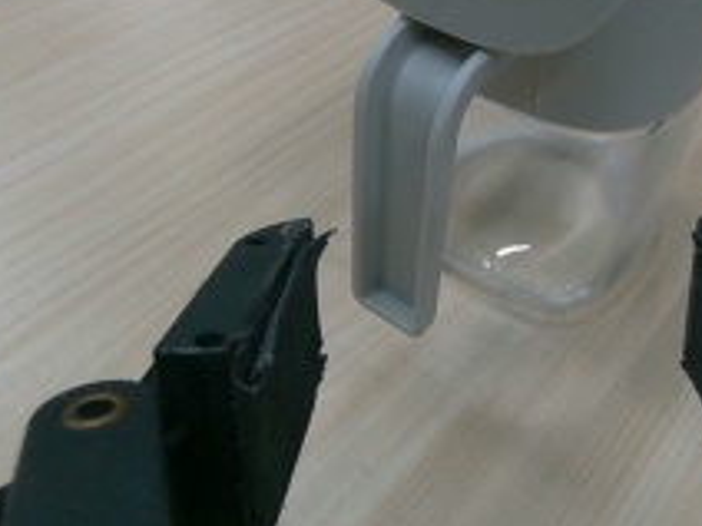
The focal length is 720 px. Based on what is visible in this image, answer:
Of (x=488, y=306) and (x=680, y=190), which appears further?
(x=680, y=190)

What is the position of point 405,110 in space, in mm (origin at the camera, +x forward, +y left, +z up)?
(137, -11, 29)

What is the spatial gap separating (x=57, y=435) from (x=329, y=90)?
0.743 feet

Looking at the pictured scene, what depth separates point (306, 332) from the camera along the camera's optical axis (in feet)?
0.31

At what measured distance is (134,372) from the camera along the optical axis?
197 mm

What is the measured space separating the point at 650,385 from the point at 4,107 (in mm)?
244

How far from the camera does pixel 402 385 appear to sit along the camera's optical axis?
7.46 inches

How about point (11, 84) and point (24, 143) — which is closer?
point (24, 143)

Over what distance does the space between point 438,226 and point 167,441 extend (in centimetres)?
8.8

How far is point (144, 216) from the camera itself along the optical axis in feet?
0.78

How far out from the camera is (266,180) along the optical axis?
24.6 cm

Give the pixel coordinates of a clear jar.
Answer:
(557, 210)

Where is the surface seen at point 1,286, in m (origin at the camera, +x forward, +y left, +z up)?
(0.221, 0.099, -0.006)

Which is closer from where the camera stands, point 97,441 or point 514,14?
point 97,441

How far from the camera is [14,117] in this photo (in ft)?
0.90

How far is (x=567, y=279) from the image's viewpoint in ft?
0.69

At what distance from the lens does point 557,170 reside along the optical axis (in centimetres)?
24.2

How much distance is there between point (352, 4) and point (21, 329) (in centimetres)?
19.9
